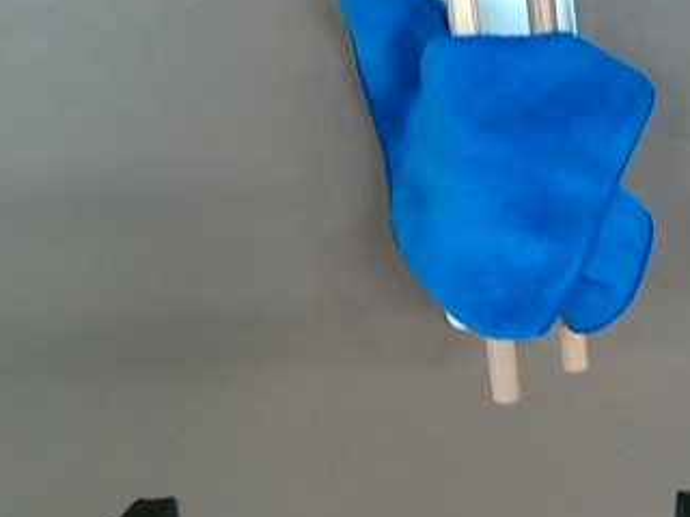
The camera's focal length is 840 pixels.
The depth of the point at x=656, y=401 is 0.554 m.
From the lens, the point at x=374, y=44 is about 0.478 m away.
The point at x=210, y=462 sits 0.603 m from the camera.
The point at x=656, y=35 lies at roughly 0.497 m from the camera.
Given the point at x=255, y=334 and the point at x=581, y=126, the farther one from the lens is the point at x=255, y=334.
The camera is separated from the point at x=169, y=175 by 0.559 m.
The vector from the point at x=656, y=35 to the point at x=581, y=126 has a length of 0.142 m.
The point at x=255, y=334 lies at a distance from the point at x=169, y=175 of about 0.119 m.
